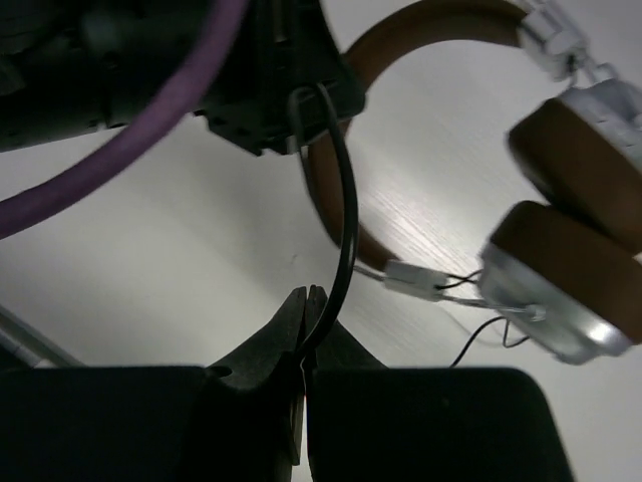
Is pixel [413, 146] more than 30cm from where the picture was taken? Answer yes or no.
yes
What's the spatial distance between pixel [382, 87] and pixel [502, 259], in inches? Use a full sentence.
Between pixel [382, 87] and pixel [502, 259], the distance is 10.9in.
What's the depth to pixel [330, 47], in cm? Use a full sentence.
From where the picture was taken, pixel [330, 47] is about 19.8cm away.
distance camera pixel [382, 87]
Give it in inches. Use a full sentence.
Pixel [382, 87] is at a depth of 15.3in.
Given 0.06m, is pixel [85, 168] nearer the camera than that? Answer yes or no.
no
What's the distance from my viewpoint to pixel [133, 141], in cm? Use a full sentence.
From the lens, pixel [133, 141] is about 9.2cm away.
